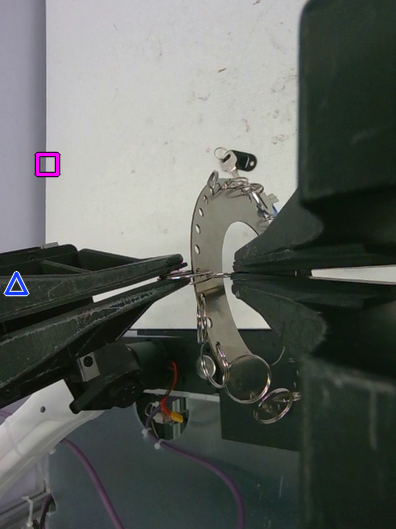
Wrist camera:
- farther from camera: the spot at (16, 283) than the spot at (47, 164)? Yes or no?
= No.
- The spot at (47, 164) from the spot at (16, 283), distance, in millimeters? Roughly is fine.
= 623
